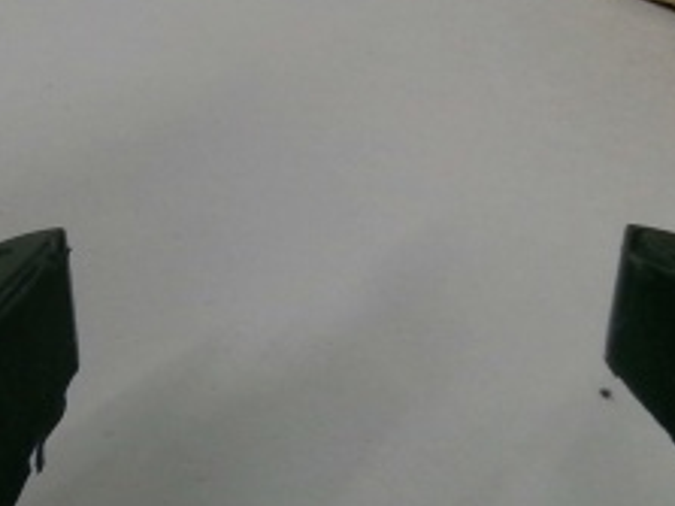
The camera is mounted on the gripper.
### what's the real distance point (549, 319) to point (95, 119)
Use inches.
4.8

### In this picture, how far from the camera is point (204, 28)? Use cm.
19.1

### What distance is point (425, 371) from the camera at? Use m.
0.142

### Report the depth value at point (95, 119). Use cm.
16.5

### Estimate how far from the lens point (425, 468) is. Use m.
0.131

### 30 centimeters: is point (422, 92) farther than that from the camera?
Nope

